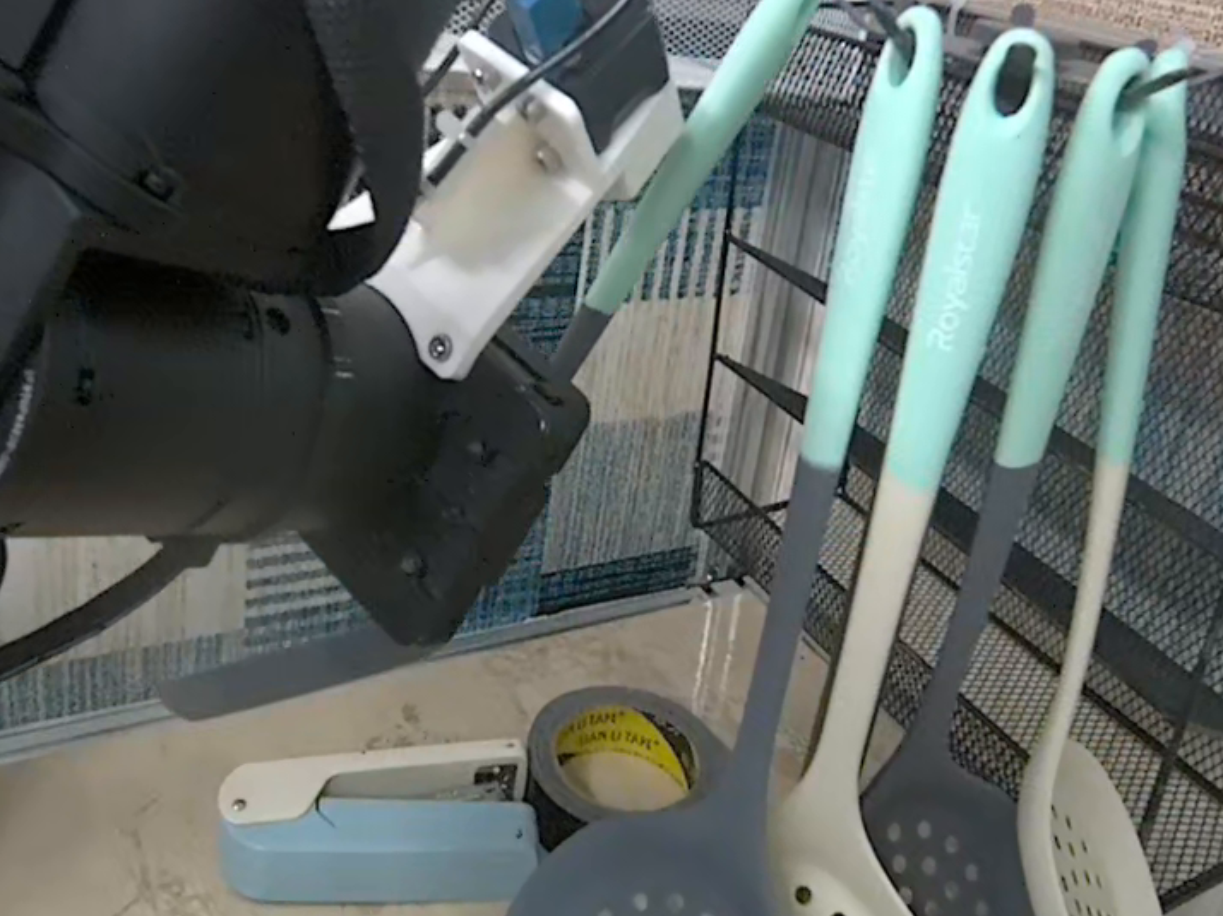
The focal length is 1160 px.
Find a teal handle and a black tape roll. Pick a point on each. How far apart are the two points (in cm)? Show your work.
Teal handle: at (994, 161), depth ~ 27.1 cm
Black tape roll: at (605, 725), depth ~ 64.5 cm
Gap across the image ~ 24.1 cm
Depth gap = 64.5 - 27.1 = 37.4 cm
Distance = sqrt(gap across the image**2 + depth gap**2) = sqrt(24.1**2 + 37.4**2) = 44.5 cm
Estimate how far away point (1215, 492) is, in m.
0.566
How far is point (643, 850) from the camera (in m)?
0.368
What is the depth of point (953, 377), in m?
0.293
